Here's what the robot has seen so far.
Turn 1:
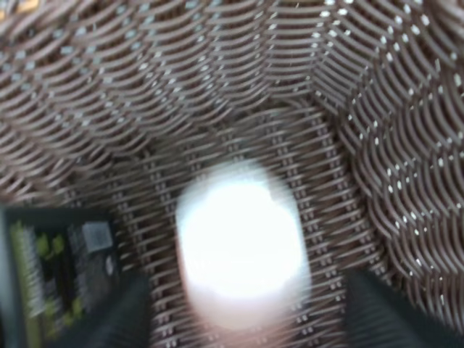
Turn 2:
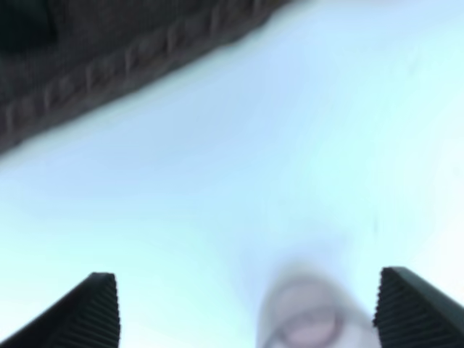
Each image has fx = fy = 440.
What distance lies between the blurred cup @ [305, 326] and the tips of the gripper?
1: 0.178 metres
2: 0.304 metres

1: 0.178 metres

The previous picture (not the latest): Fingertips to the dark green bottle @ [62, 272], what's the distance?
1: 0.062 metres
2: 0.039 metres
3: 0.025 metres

1: 0.062 metres

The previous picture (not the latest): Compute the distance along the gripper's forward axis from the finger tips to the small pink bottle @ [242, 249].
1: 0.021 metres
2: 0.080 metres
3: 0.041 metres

2: 0.080 metres

